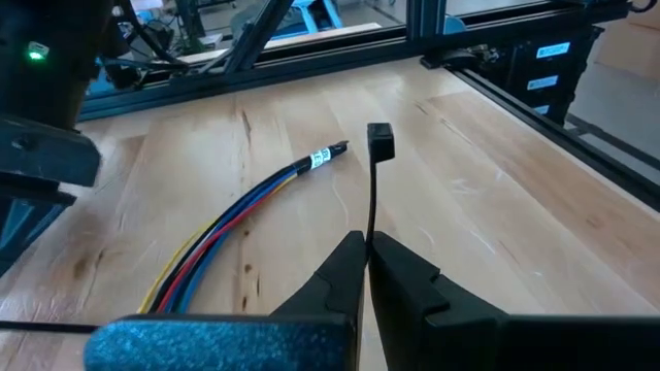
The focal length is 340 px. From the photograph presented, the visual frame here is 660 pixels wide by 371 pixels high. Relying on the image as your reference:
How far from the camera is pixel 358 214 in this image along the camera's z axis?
0.676ft

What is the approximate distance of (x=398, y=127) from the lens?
0.923ft

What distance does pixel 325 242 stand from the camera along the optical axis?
192 millimetres

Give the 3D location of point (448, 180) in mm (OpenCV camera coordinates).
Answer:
(77, -5, 222)

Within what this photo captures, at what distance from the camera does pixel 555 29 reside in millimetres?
403

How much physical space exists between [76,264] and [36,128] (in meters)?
0.102

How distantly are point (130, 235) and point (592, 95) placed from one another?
2393mm

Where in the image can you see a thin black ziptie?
[372, 191]

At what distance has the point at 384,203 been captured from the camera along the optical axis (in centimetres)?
21.2

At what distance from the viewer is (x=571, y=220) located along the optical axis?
0.185 meters

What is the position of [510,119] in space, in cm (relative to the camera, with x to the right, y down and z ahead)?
(14.7, -5.7, 27.3)

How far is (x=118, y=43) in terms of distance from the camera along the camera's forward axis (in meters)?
0.335

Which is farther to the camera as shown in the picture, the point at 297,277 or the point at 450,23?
the point at 450,23

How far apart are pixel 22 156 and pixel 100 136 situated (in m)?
0.228

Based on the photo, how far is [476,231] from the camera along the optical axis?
18.6cm

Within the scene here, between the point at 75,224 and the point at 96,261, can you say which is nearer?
the point at 96,261

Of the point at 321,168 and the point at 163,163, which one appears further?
the point at 163,163

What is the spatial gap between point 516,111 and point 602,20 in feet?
0.883
